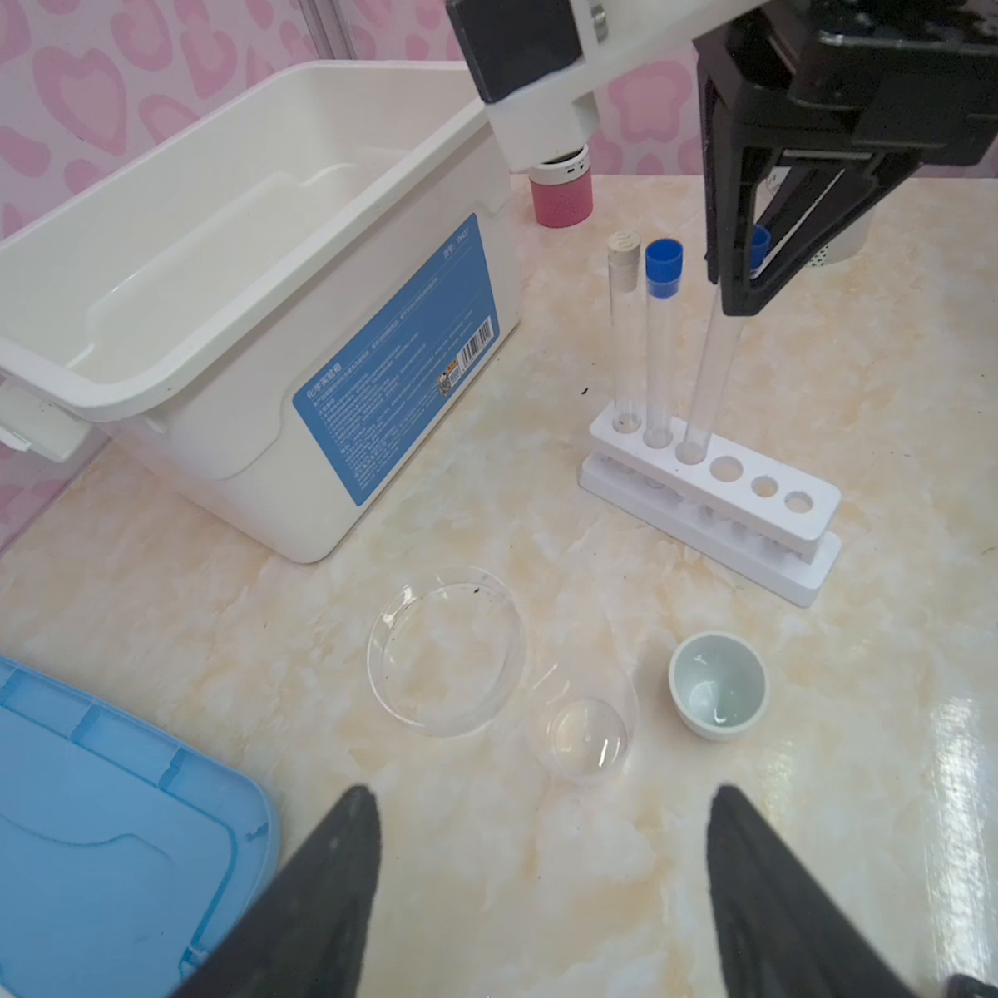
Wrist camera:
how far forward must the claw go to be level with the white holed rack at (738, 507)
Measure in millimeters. 196 millimeters.
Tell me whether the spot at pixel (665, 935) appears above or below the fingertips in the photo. Below.
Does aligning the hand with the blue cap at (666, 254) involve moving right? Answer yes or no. Yes.
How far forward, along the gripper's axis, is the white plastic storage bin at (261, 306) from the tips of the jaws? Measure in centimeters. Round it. 21 centimeters.
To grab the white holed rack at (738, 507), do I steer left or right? Right.
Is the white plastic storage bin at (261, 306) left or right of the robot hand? Left.
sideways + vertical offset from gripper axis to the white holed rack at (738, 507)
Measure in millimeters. 109 millimeters right, 48 millimeters down.
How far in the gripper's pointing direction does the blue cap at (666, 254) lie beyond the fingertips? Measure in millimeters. 187 millimeters.
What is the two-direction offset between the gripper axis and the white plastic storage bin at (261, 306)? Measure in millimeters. 123 millimeters left, 46 millimeters up.
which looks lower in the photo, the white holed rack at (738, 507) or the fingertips The fingertips.
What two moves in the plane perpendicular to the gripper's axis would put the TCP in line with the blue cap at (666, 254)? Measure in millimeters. 57 millimeters right, 68 millimeters up.
